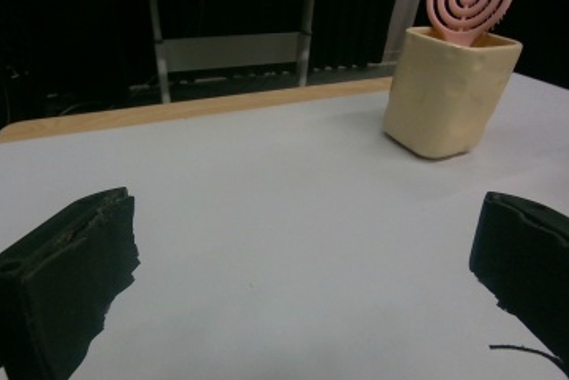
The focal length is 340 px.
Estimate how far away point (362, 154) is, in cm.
35.3
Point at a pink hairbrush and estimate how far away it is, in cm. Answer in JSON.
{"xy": [462, 22], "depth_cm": 31.6}
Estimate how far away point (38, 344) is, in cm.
5.6
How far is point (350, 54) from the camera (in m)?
2.38
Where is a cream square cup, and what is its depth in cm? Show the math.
Position in the image: (451, 76)
Edges: (430, 157), (462, 46)
Span in the image = sqrt((462 - 430)^2 + (157 - 46)^2) = 116 px
True span ≈ 10.4 cm
Distance from the camera = focal length * true span / span in the image = 340 * 10.4 / 116 = 30.5 cm
